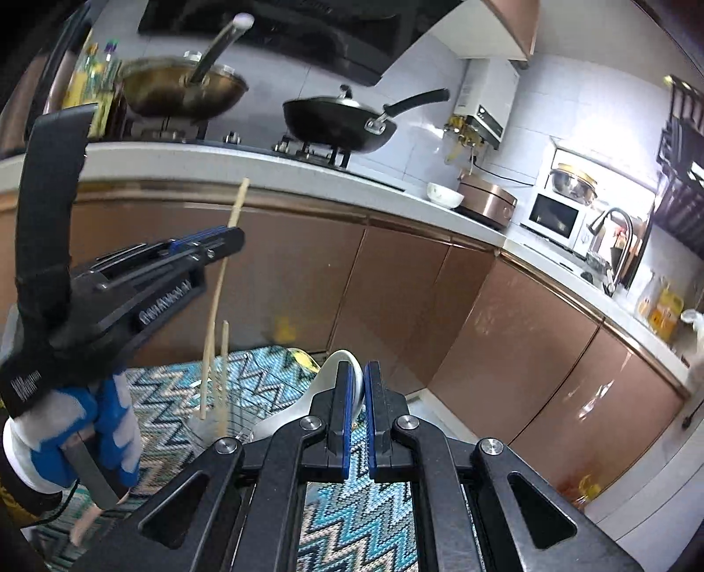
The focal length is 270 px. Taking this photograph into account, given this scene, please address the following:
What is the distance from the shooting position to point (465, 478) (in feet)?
0.202

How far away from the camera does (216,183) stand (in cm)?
30.9

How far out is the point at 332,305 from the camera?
560 mm

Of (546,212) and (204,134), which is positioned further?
(546,212)

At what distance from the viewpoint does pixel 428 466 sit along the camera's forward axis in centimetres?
5.8

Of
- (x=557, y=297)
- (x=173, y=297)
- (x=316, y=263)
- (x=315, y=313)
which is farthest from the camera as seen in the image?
(x=557, y=297)

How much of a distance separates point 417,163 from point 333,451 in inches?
52.33

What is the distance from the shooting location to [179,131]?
1.401ft

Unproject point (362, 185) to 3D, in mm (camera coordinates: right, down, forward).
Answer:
(8, -194, 435)

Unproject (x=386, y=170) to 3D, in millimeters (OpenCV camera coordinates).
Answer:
(128, -573, 1104)

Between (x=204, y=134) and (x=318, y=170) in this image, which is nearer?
(x=318, y=170)

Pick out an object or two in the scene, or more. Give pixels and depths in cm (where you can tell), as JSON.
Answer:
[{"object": "blue-white zigzag cloth", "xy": [348, 510], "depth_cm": 27.0}, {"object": "microwave", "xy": [556, 216], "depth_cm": 105.6}, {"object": "black wok", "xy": [339, 121], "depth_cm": 53.3}, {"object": "white ceramic spoon", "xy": [328, 379]}, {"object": "metal pan", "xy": [181, 90]}, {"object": "white bowl", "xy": [445, 194], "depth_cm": 110.9}]

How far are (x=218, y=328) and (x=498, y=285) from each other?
0.867 meters

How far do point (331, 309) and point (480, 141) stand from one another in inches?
53.04

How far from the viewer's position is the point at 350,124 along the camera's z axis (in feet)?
1.762

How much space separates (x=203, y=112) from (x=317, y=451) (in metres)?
0.641

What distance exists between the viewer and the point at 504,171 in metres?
1.269

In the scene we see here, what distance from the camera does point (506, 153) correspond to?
1.240 meters
